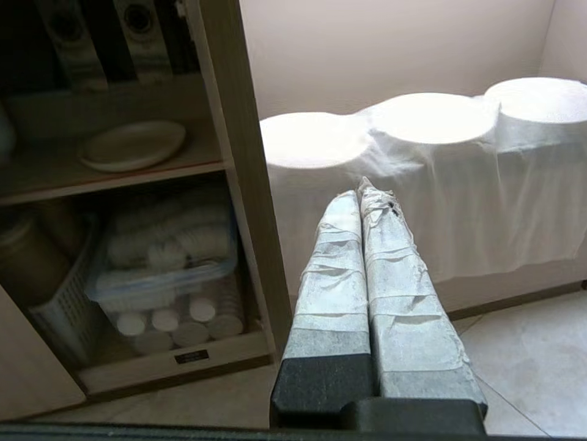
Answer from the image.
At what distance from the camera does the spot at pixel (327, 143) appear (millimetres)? About 760mm from the camera.
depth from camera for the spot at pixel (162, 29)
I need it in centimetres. It's about 87cm away.
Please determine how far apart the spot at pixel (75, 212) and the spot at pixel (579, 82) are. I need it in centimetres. Looks like 128cm.
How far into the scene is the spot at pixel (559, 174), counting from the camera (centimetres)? Around 76cm.
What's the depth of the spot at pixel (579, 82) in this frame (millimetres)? Maybe 890mm.
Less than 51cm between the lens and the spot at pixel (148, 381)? No.
